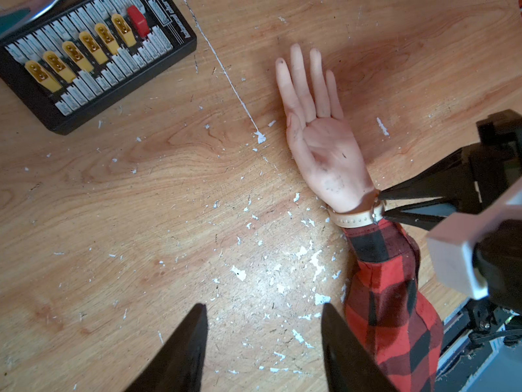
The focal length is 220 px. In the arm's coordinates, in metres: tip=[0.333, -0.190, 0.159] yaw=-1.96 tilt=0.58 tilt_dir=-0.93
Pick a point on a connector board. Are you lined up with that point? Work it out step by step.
Connector board: pixel (79, 57)
Where the gripper would land: (219, 244)
Gap right in the picture ≈ -0.115 m
Gap up in the picture ≈ 0.152 m
Picture right, in the arm's axes = (cos(yaw), sin(yaw)) = (cos(-1.96), sin(-1.96)) = (-0.379, -0.925)
Picture up, in the arm's axes = (-sin(yaw), cos(yaw)) = (0.925, -0.379)
Move = gap right × picture right + gap up × picture up = -0.115 × (-0.379, -0.925) + 0.152 × (0.925, -0.379) = (0.184, 0.049) m
New position = tip + move = (0.333, -0.190) + (0.184, 0.049) = (0.517, -0.141) m
Distance to move = √(0.184² + 0.049²) = 0.190 m
Lined up (within 0.02 m)? 0.190 ≥ 0.02, so no
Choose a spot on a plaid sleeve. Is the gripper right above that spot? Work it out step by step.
Plaid sleeve: pixel (392, 319)
Where the gripper would land: (219, 244)
Gap right in the picture ≈ 0.174 m
Gap up in the picture ≈ -0.077 m
Picture right, in the arm's axes = (cos(yaw), sin(yaw)) = (cos(-1.96), sin(-1.96)) = (-0.379, -0.925)
Picture up, in the arm's axes = (-sin(yaw), cos(yaw)) = (0.925, -0.379)
Move = gap right × picture right + gap up × picture up = 0.174 × (-0.379, -0.925) + (-0.077) × (0.925, -0.379) = (-0.137, -0.132) m
New position = tip + move = (0.333, -0.190) + (-0.137, -0.132) = (0.196, -0.322) m
Distance to move = √((-0.137)² + (-0.132)²) = 0.190 m
Lined up (within 0.02 m)? 0.190 ≥ 0.02, so no
